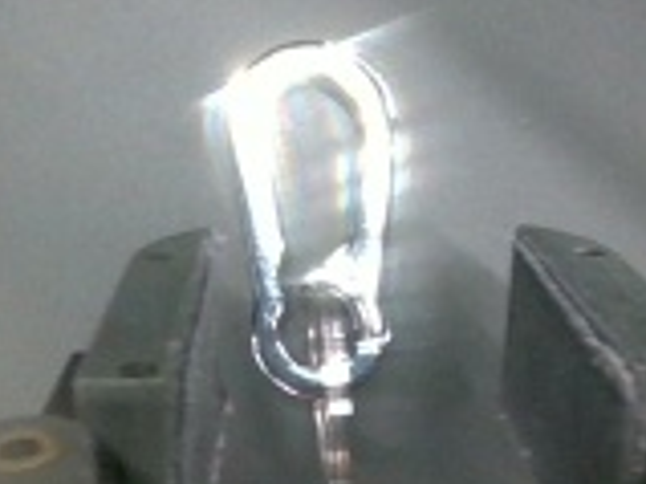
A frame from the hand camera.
Determine whether point <631, 420> is positioned farther from the camera than the shiny metal snap clip located at <310, 221>.
a: No b: Yes
a
Say the depth of point <95, 368>.
a: 104 mm b: 72 mm
b
Where along the depth axis is point <526, 290>, counting from the camera?
a: 157 mm b: 94 mm c: 261 mm
b
Camera-to-point <339, 290> range?
a: 125 mm b: 228 mm
a
which of point <266, 408> and point <595, 355> does the camera see from farther away
a: point <266, 408> b: point <595, 355>
a
